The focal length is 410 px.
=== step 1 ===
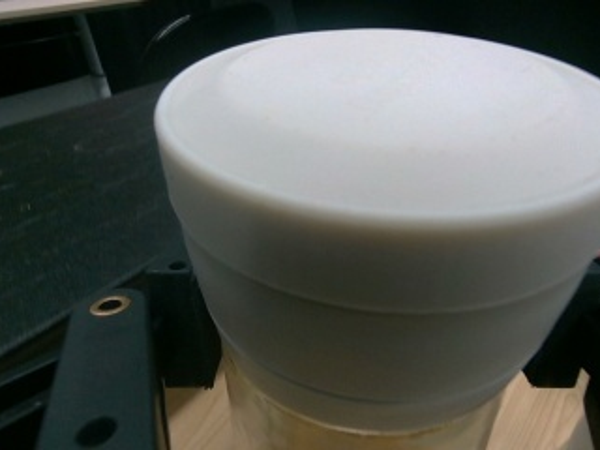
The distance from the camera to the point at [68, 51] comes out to 1.6 m.
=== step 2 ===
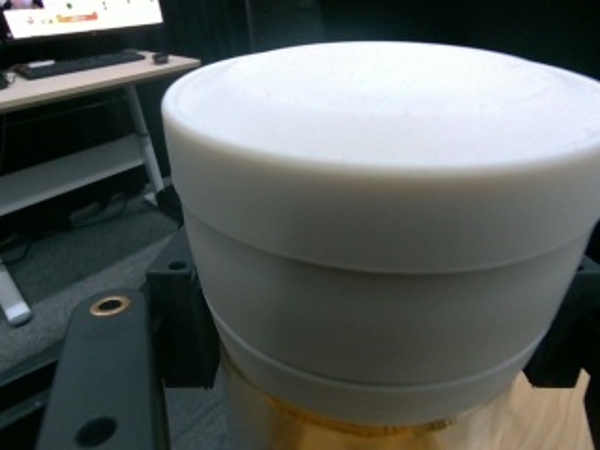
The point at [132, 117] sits 1.7 m from the camera.
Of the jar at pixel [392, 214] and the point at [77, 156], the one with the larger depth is the point at [77, 156].
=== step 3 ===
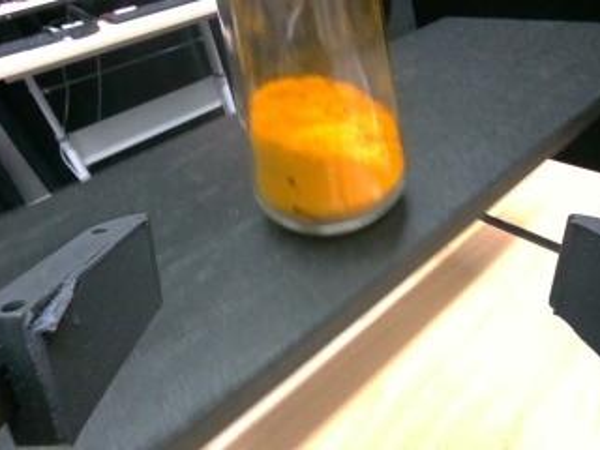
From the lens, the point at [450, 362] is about 0.3 m away.
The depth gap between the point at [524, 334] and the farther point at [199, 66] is 1.6 m.
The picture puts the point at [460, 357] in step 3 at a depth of 0.3 m.
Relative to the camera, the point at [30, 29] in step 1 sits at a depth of 1.5 m.
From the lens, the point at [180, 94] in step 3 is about 1.7 m away.
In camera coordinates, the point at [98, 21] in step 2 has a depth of 1.5 m.
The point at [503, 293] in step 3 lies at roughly 0.3 m from the camera.
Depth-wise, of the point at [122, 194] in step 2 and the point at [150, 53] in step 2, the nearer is the point at [150, 53] in step 2.
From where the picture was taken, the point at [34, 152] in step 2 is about 1.6 m away.
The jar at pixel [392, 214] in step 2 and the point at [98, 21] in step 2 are 1.8 m apart.
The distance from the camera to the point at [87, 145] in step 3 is 1.6 m.
